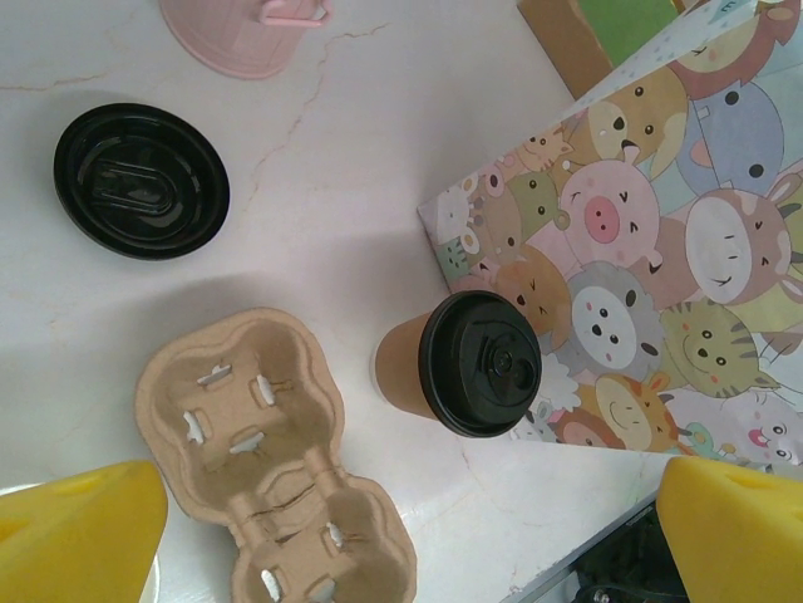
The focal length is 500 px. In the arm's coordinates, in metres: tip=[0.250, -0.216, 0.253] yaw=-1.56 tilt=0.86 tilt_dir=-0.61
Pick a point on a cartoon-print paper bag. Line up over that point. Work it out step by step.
Cartoon-print paper bag: pixel (653, 277)
Going straight down, the gripper lands at: (192, 438)
Gap right in the image ≈ 0.199 m
Gap up in the image ≈ 0.082 m
Image right, in the arm's axes = (cos(yaw), sin(yaw)) = (cos(-1.56), sin(-1.56)) = (0.011, -1.000)
Image up, in the arm's axes = (-sin(yaw), cos(yaw)) = (1.000, 0.011)
Move = gap right × image right + gap up × image up = 0.199 × (0.011, -1.000) + 0.082 × (1.000, 0.011) = (0.084, -0.198) m
Target = tip + move = (0.250, -0.216) + (0.084, -0.198) = (0.334, -0.414) m
Length of the move = √(0.084² + (-0.198)²) = 0.215 m
Lined up before the move (within 0.02 m)? 0.215 ≥ 0.02, so no
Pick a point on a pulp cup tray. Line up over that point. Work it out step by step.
Pulp cup tray: pixel (270, 459)
Going straight down, the gripper lands at: (192, 438)
Gap right in the image ≈ 0.043 m
Gap up in the image ≈ -0.012 m
Image right, in the arm's axes = (cos(yaw), sin(yaw)) = (cos(-1.56), sin(-1.56)) = (0.011, -1.000)
Image up, in the arm's axes = (-sin(yaw), cos(yaw)) = (1.000, 0.011)
Move = gap right × image right + gap up × image up = 0.043 × (0.011, -1.000) + (-0.012) × (1.000, 0.011) = (-0.012, -0.043) m
Target = tip + move = (0.250, -0.216) + (-0.012, -0.043) = (0.238, -0.259) m
Length of the move = √((-0.012)² + (-0.043)²) = 0.045 m
Lined up before the move (within 0.02 m)? 0.045 ≥ 0.02, so no
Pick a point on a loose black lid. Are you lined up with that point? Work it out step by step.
Loose black lid: pixel (141, 180)
Going straight down, the gripper lands at: (192, 438)
Gap right in the image ≈ -0.036 m
Gap up in the image ≈ 0.147 m
Image right, in the arm's axes = (cos(yaw), sin(yaw)) = (cos(-1.56), sin(-1.56)) = (0.011, -1.000)
Image up, in the arm's axes = (-sin(yaw), cos(yaw)) = (1.000, 0.011)
Move = gap right × image right + gap up × image up = -0.036 × (0.011, -1.000) + 0.147 × (1.000, 0.011) = (0.147, 0.038) m
Target = tip + move = (0.250, -0.216) + (0.147, 0.038) = (0.397, -0.178) m
Length of the move = √(0.147² + 0.038²) = 0.152 m
Lined up (within 0.02 m)? 0.152 ≥ 0.02, so no
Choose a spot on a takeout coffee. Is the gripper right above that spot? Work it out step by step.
Takeout coffee: pixel (471, 364)
Going straight down, the gripper lands at: (192, 438)
Gap right in the image ≈ 0.129 m
Gap up in the image ≈ 0.038 m
Image right, in the arm's axes = (cos(yaw), sin(yaw)) = (cos(-1.56), sin(-1.56)) = (0.011, -1.000)
Image up, in the arm's axes = (-sin(yaw), cos(yaw)) = (1.000, 0.011)
Move = gap right × image right + gap up × image up = 0.129 × (0.011, -1.000) + 0.038 × (1.000, 0.011) = (0.039, -0.129) m
Target = tip + move = (0.250, -0.216) + (0.039, -0.129) = (0.289, -0.345) m
Length of the move = √(0.039² + (-0.129)²) = 0.135 m
Lined up (within 0.02 m)? 0.135 ≥ 0.02, so no
